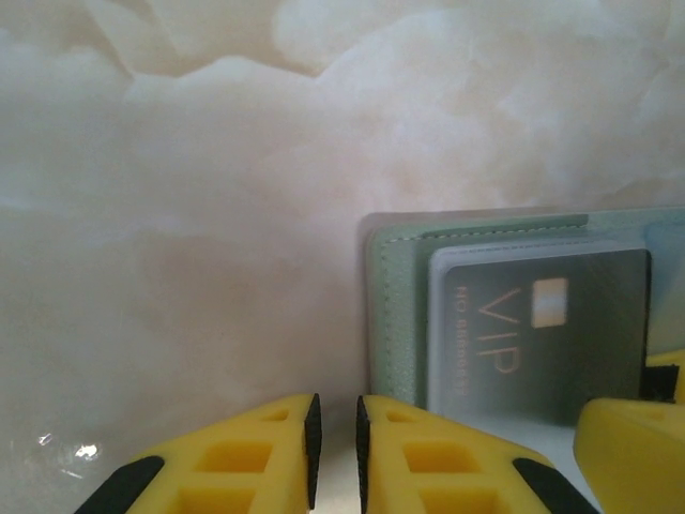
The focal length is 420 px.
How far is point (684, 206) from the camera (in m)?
0.115
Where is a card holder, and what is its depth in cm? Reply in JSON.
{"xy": [400, 248], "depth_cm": 9.3}
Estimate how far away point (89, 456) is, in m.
0.082
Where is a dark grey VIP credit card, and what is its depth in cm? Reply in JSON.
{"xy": [543, 334], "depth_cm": 9.7}
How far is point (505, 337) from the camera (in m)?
0.095
